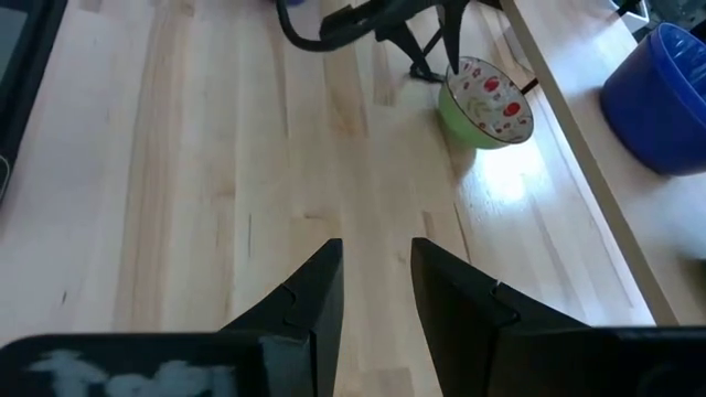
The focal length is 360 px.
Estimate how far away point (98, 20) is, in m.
0.302
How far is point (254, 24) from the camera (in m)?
0.374
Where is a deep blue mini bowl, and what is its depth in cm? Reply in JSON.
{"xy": [653, 93], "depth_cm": 24.4}
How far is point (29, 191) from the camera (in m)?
0.227
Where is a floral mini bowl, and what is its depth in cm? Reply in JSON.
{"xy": [483, 106], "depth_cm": 44.4}
